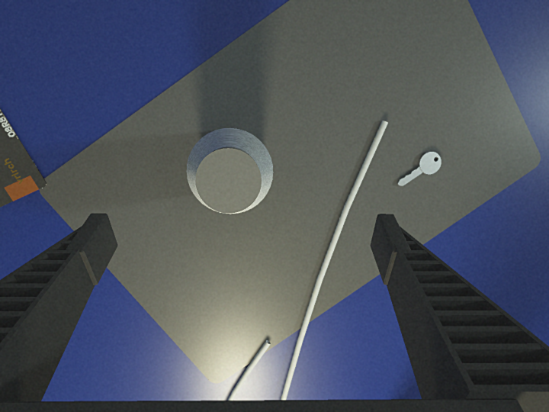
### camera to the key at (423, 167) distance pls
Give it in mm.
approximately 290 mm

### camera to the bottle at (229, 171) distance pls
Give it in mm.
approximately 157 mm

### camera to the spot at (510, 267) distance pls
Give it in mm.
approximately 324 mm

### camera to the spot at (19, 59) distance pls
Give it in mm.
approximately 245 mm

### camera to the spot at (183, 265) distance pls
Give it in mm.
approximately 289 mm

